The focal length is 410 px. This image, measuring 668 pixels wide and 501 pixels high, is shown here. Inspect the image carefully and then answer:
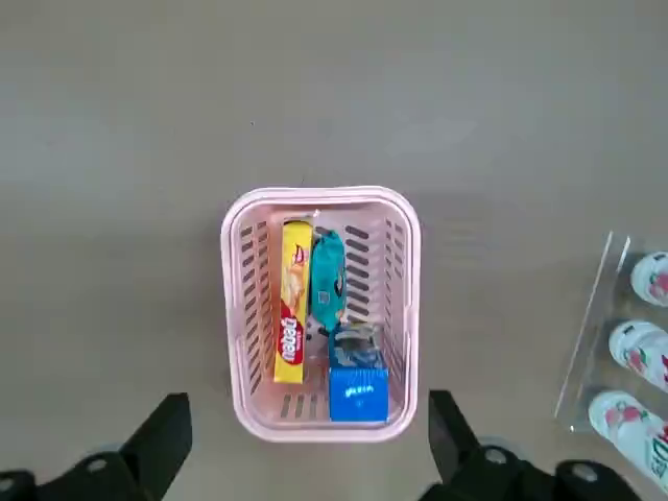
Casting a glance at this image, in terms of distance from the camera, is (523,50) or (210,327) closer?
(523,50)

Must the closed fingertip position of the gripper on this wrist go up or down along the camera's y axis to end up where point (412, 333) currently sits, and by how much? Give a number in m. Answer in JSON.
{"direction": "down", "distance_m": 0.029}

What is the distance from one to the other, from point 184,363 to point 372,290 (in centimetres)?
29.6

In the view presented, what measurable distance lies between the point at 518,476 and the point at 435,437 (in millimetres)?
42

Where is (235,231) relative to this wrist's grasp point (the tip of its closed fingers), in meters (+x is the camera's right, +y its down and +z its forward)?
(-0.092, -0.076, 0.251)

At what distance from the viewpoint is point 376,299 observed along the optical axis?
56.7cm

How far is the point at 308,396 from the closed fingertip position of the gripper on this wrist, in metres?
0.374

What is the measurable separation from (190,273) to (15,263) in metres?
0.250

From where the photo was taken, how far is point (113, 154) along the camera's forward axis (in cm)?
53.7

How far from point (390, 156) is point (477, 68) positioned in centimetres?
15.3

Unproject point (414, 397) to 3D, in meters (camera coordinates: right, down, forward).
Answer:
(0.085, 0.155, 0.430)

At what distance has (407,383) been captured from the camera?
16.95 inches

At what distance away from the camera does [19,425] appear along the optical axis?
61.4 centimetres

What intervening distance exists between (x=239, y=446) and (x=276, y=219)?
1.160ft

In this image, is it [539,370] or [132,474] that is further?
[539,370]

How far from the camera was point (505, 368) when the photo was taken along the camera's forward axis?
58.2 centimetres

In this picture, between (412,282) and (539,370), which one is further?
(539,370)

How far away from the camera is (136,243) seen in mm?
559

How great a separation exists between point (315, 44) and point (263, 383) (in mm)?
429

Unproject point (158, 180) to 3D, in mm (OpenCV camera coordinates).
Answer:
(-239, -97, 542)

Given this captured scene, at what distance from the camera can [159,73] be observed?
1.695 ft

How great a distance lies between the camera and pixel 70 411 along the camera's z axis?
1.996 feet

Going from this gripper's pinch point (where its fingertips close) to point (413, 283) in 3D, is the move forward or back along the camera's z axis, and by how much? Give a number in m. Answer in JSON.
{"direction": "forward", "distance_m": 0.253}

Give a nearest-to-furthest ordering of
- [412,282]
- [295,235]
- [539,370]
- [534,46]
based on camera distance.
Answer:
[412,282] → [295,235] → [534,46] → [539,370]

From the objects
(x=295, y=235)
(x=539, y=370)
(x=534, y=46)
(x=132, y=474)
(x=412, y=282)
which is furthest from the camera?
(x=539, y=370)

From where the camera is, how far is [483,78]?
51.1cm

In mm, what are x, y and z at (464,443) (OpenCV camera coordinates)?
(34, 50, 105)
